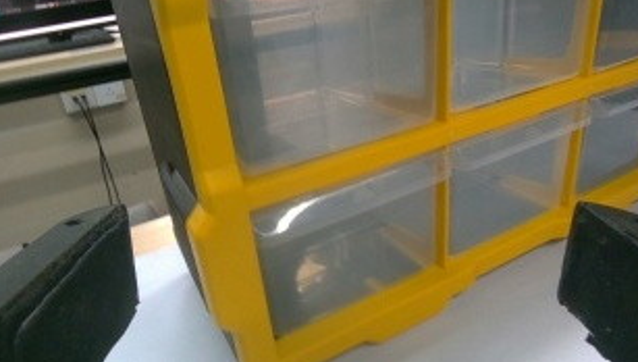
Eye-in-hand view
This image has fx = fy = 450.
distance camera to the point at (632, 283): 8 cm
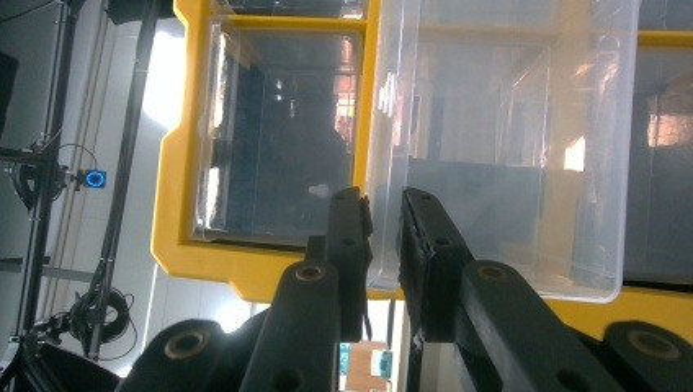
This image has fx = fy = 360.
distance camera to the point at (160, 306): 227 cm
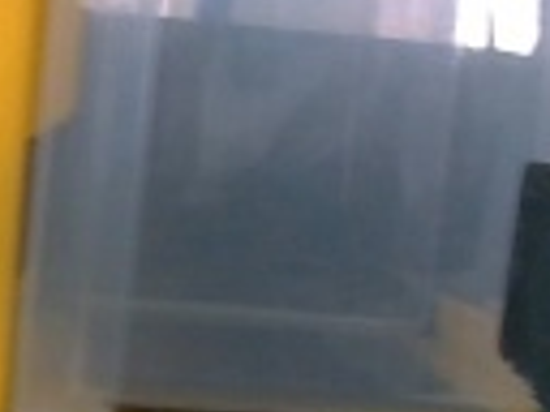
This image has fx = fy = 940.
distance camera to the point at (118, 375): 12 cm
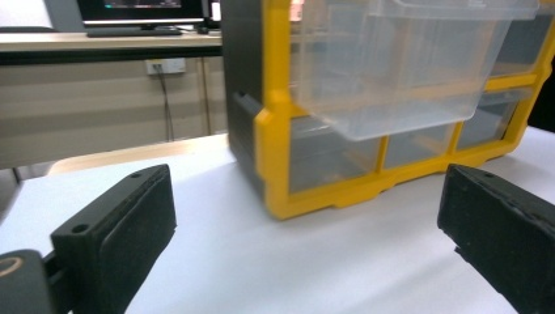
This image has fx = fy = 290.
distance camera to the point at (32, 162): 130 cm
